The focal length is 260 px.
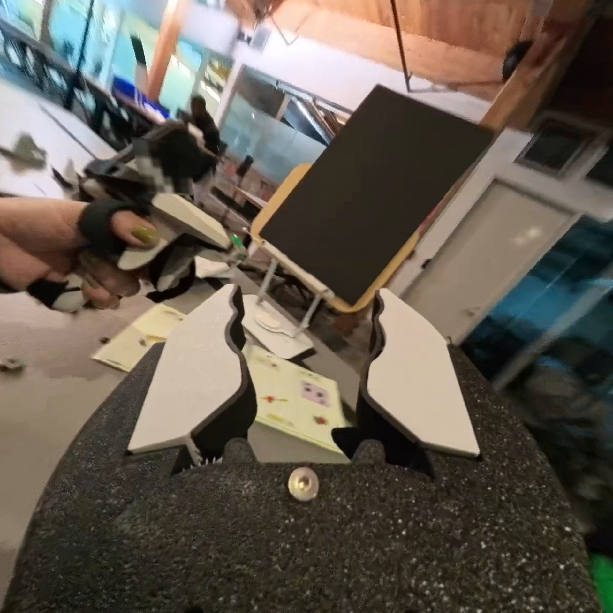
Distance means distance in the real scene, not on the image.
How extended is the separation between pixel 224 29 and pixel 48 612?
7.42 metres

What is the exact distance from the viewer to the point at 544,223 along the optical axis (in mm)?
3001

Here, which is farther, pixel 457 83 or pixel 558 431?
pixel 457 83

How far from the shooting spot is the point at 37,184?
541 millimetres

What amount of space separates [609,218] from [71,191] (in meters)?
4.28

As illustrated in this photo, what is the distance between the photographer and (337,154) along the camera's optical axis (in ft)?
1.93

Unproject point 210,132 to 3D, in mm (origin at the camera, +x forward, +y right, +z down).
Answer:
(3356, -1248, -2269)

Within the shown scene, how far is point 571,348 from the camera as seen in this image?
3191 mm

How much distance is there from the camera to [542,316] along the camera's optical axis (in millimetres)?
3196

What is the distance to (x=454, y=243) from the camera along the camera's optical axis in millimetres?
3438

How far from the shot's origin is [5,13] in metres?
4.06

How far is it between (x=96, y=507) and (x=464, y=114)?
4565mm

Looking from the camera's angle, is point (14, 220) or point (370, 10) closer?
point (14, 220)

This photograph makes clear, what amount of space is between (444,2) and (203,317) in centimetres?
448.1

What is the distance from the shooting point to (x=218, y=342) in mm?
89

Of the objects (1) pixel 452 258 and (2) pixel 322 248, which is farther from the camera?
(1) pixel 452 258

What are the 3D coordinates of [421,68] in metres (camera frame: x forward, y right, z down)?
(3.375, 1.510, -3.127)

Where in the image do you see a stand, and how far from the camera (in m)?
(365,212), 0.543 m
